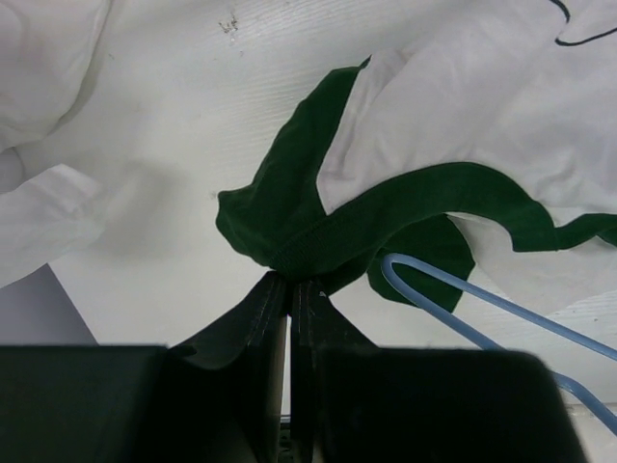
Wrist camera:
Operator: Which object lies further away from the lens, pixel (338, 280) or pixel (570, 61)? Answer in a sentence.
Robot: Depth comparison of pixel (338, 280) and pixel (570, 61): the farther is pixel (570, 61).
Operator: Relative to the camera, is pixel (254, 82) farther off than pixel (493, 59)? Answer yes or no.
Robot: Yes.
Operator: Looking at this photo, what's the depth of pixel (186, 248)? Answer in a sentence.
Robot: The estimated depth of pixel (186, 248) from the camera is 14.7 in.
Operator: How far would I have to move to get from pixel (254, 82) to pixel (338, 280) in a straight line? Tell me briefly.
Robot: Straight-line distance, pixel (254, 82) to pixel (338, 280): 8.0 in.
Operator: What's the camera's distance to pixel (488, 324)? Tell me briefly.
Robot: The image puts pixel (488, 324) at a depth of 13.9 in.
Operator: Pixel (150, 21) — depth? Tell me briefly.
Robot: The camera sees pixel (150, 21) at a depth of 11.1 in.
